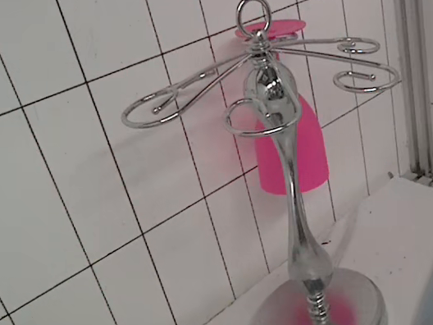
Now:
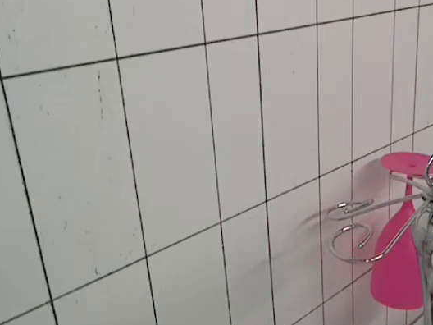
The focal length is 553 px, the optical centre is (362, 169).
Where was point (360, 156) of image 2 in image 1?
[221, 29]
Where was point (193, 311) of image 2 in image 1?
[10, 206]
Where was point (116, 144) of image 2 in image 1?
out of view
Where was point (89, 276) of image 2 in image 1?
out of view
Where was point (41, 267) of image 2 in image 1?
out of view
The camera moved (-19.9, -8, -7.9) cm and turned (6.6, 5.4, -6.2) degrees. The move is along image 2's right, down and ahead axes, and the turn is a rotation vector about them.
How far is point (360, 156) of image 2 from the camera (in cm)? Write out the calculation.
Match in image 1: (221, 29)
Lens distortion: small, but non-square pixels can throw off triangulation
Estimated depth ~ 69.3 cm
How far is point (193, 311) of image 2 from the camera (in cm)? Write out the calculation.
Match in image 1: (10, 206)
Lens distortion: small, but non-square pixels can throw off triangulation
Estimated depth ~ 53.2 cm
